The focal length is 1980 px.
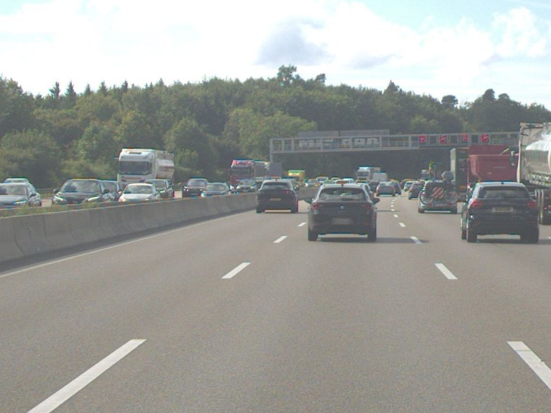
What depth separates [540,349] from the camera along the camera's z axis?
1756 centimetres

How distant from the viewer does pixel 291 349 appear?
57.8 feet

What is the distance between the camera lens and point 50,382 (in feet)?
48.7

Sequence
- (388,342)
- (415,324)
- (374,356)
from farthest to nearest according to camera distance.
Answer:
(415,324) > (388,342) > (374,356)

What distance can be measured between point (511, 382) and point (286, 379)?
170 cm

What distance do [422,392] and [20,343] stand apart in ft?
17.2

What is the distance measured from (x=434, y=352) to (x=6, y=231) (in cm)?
1914

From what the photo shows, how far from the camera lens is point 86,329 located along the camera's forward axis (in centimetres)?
1979

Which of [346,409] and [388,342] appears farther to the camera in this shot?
[388,342]

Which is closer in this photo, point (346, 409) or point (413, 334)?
point (346, 409)

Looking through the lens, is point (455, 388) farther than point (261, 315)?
No

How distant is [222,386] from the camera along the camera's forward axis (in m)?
14.5

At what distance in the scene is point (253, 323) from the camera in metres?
20.8

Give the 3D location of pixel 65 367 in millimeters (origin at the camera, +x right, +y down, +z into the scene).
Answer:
(-1676, 1279, 15996)

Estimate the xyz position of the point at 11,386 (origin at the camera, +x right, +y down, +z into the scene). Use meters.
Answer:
(-1.88, 1.28, 14.29)

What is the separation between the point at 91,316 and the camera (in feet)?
71.1

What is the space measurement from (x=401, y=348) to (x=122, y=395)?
4314mm

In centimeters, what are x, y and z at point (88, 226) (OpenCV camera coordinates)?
(-418, 44, 4456)

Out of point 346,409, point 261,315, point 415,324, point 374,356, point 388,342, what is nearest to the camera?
point 346,409

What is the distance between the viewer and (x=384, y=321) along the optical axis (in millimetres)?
21045

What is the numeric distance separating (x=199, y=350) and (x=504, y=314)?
558cm

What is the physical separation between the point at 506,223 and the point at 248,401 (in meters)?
34.2

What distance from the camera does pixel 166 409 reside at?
13127mm
